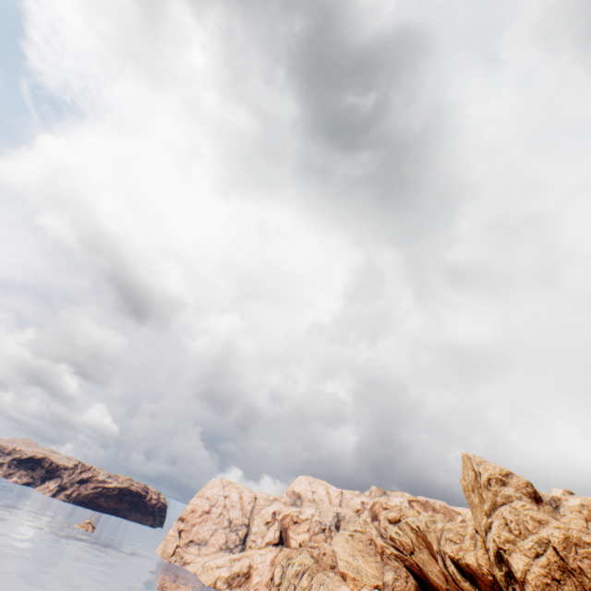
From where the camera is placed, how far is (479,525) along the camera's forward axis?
2376 inches

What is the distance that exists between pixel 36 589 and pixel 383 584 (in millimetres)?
78274

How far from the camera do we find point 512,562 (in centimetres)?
4538

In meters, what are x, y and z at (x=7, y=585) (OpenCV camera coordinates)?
(-49.22, 49.69, 50.56)

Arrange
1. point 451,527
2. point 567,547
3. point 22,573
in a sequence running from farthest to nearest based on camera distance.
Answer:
point 451,527, point 22,573, point 567,547

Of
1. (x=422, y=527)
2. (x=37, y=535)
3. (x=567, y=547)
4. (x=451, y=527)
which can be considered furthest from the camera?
(x=37, y=535)

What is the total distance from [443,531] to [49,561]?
90798 millimetres

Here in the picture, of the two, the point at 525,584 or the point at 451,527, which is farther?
the point at 451,527

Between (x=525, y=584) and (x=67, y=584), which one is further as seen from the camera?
(x=67, y=584)

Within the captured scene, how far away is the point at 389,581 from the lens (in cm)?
7825

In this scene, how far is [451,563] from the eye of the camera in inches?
2542

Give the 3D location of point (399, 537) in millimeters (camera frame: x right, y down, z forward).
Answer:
(28037, 65420, 79750)

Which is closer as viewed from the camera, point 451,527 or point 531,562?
point 531,562

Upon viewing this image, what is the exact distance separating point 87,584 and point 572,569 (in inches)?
3445

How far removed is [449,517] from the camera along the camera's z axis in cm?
7650

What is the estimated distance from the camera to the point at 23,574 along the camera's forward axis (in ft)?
184

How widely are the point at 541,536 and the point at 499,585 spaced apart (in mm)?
22272

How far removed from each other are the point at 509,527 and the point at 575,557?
27.3 ft

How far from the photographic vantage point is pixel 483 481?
58312 mm

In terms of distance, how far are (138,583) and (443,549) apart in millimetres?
72985

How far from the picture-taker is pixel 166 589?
7381 centimetres

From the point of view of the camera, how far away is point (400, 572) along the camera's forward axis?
77.3 metres

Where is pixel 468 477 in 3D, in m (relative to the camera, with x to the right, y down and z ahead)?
(38.20, 40.23, 65.19)
